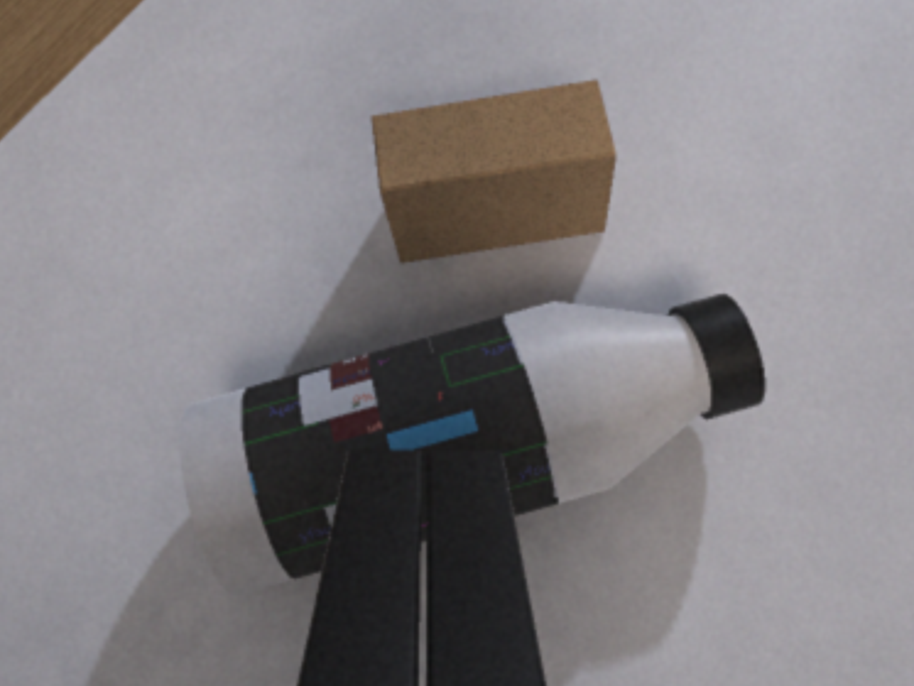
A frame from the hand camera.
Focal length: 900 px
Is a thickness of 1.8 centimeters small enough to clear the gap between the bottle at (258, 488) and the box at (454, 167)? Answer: Yes
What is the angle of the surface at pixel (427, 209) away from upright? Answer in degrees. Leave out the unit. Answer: 0
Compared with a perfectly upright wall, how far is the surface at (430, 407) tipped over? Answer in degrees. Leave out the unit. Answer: 88
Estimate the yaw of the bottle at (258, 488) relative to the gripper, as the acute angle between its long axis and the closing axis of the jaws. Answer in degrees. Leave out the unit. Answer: 15
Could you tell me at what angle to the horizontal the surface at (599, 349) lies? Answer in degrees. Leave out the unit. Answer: 24
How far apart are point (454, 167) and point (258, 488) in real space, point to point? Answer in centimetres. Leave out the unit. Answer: 9.7
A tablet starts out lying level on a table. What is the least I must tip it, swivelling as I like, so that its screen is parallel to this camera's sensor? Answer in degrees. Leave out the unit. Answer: 22
